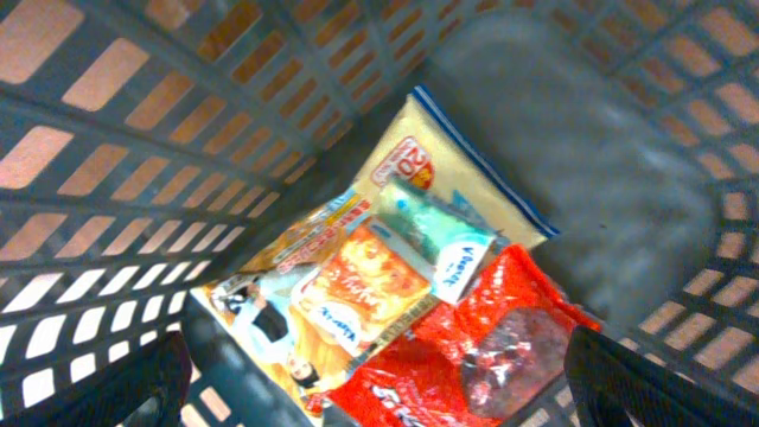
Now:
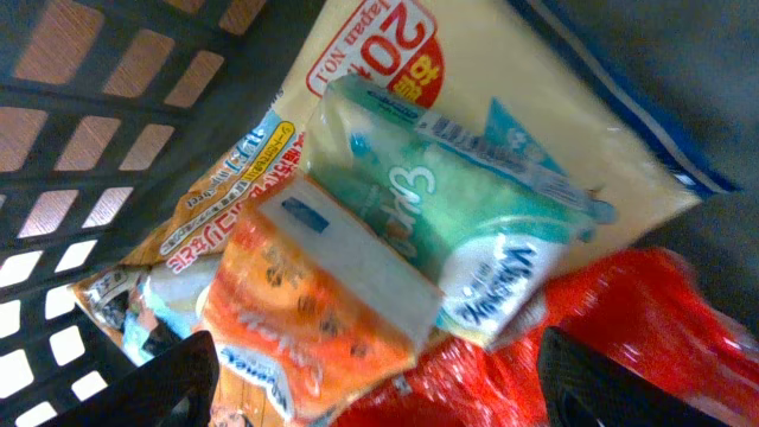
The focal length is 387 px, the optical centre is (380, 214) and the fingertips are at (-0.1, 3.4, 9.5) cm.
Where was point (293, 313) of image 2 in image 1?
[378, 271]
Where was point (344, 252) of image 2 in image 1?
[398, 246]
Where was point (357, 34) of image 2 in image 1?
[395, 158]
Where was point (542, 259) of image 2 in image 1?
[477, 252]
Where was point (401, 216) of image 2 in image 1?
[417, 236]
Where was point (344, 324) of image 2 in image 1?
[402, 273]
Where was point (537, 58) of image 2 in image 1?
[473, 172]
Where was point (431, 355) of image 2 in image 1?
[427, 314]
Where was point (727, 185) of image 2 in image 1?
[557, 232]
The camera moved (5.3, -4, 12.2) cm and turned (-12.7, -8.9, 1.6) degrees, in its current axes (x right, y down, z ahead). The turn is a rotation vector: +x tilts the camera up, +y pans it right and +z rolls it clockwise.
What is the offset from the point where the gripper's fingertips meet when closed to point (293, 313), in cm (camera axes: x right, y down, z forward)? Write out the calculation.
In image 1: (378, 271)
Lens distortion: small
Corrected for the turn = (378, 271) rotated by (12.7, 8.9, -1.6) degrees = (439, 184)
Shift in x = 439 - 293 = 146 px
Pixels from centre = 439 - 380 = 59 px
Depth = (focal length · move right - pixels from centre · move ahead) / shift = (387 · 5.3 - 59 · 12.2) / 146 = (2051.1 - 719.8) / 146 = 1331.3 / 146 = 9.1 cm
Right of the camera = (x - centre x) · depth / focal length = (293 - 380) · 9.1 / 387 = -2.0 cm
Down from the camera = (y - centre y) · depth / focal length = (313 - 214) · 9.1 / 387 = 2.3 cm
Offset = (right, down, depth) - fingertips = (-2.0, 2.3, 9.1) - (-0.1, 3.4, 9.5) = (-1.9, -1.1, -0.4) cm
Between the fingers? maybe
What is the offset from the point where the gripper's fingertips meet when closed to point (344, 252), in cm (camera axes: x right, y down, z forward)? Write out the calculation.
In image 1: (398, 246)
Lens distortion: small
Corrected for the turn = (398, 246) rotated by (12.7, 8.9, -1.6) degrees = (459, 158)
Shift in x = 459 - 344 = 115 px
Pixels from centre = 459 - 380 = 79 px
Depth = (focal length · move right - pixels from centre · move ahead) / shift = (387 · 5.3 - 79 · 12.2) / 115 = (2051.1 - 963.8) / 115 = 1087.3 / 115 = 9.5 cm
Right of the camera = (x - centre x) · depth / focal length = (344 - 380) · 9.5 / 387 = -0.9 cm
Down from the camera = (y - centre y) · depth / focal length = (252 - 214) · 9.5 / 387 = 0.9 cm
Offset = (right, down, depth) - fingertips = (-0.9, 0.9, 9.5) - (-0.1, 3.4, 9.5) = (-0.8, -2.5, 0.0) cm
Between the fingers? no
